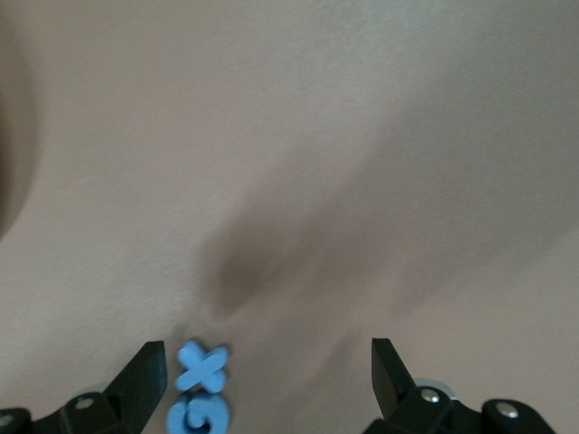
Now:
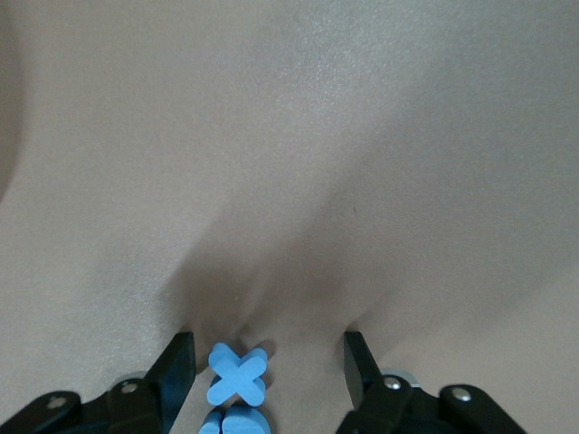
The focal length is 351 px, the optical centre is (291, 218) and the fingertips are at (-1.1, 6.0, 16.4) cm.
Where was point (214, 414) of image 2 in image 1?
[182, 397]
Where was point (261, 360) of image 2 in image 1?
[221, 356]
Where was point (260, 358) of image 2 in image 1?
[221, 355]
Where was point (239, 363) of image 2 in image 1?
[204, 358]
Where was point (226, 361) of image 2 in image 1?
[194, 355]
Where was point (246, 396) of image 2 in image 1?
[208, 385]
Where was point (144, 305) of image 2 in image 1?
[130, 307]
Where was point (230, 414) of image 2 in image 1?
[195, 398]
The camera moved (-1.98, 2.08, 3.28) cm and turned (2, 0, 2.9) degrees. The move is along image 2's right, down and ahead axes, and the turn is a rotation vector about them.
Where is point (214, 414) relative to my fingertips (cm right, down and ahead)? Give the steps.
In image 1: (182, 397)
Lens distortion: small
With the camera's turn undone = (182, 397) rotated by (-2, 0, -2.9) degrees = (190, 418)
Parallax in x = 190 − 214 = -24 px
Pixels from centre = 190 − 291 = -101 px
Depth = (focal length × move right − pixels from centre × move ahead) / parallax = (351 × (-1.98) − (-101) × 3.28) / (-24) = (-694.98 − (-331.28)) / (-24) = -363.7 / (-24) = 15.2 cm
Right of the camera = (x − centre x) × depth / focal length = (214 − 291) × 15.2 / 351 = -3.3 cm
Down from the camera = (y − centre y) × depth / focal length = (414 − 218) × 15.2 / 351 = 8.5 cm
From the fingertips = (right, down, depth) − fingertips = (-3.3, 8.5, 15.2) − (-1.1, 6.0, 16.4) = (-2.2, 2.5, -1.2) cm
If I closed now, would that point be between the fingertips? no
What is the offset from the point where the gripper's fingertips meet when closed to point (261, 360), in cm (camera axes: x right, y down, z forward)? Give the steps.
In image 1: (221, 356)
Lens distortion: small
With the camera's turn undone = (221, 356) rotated by (-2, 0, -2.9) degrees = (227, 374)
Parallax in x = 227 − 261 = -34 px
Pixels from centre = 227 − 291 = -64 px
Depth = (focal length × move right − pixels from centre × move ahead) / parallax = (351 × (-1.98) − (-64) × 3.28) / (-34) = (-694.98 − (-209.92)) / (-34) = -485.06 / (-34) = 14.3 cm
Right of the camera = (x − centre x) × depth / focal length = (261 − 291) × 14.3 / 351 = -1.2 cm
Down from the camera = (y − centre y) × depth / focal length = (360 − 218) × 14.3 / 351 = 5.8 cm
From the fingertips = (right, down, depth) − fingertips = (-1.2, 5.8, 14.3) − (-1.1, 6.0, 16.4) = (-0.1, -0.2, -2.1) cm
If I closed now, would that point be between the fingertips? yes
